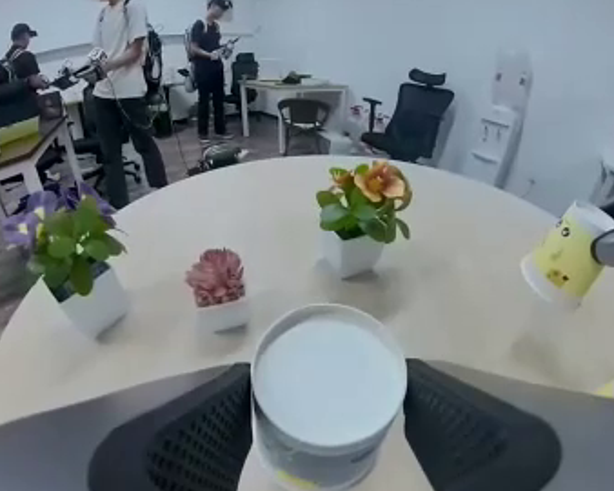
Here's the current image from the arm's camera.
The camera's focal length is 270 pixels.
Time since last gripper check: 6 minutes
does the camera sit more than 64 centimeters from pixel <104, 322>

No

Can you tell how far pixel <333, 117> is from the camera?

321.3 centimeters

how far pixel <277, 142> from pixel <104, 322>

333.4 centimeters

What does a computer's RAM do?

It temporarily holds the data and programs the computer is currently using.

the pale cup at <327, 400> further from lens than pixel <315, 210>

No

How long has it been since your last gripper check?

6 minutes

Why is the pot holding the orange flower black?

It isn't black; it's white.

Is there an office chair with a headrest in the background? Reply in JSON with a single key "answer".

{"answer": "yes"}

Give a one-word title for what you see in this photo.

Workspace

